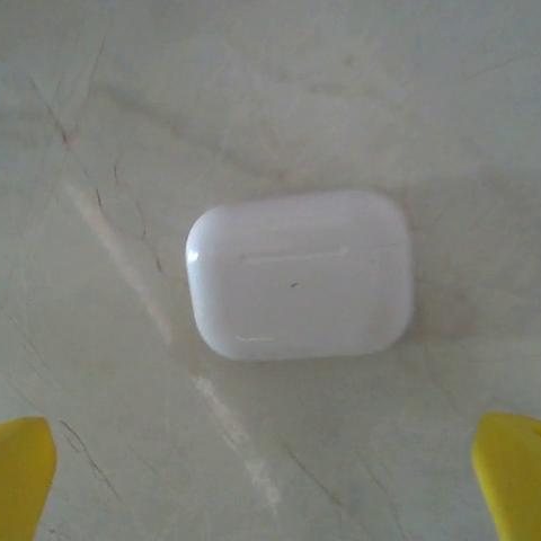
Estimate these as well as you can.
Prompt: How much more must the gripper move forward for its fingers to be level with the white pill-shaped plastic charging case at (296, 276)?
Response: 1.4in

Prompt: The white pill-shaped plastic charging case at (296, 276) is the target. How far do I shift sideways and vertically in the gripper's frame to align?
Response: 0.4in to the right, then 0.8in up

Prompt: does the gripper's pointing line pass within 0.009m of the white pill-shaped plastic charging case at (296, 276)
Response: No

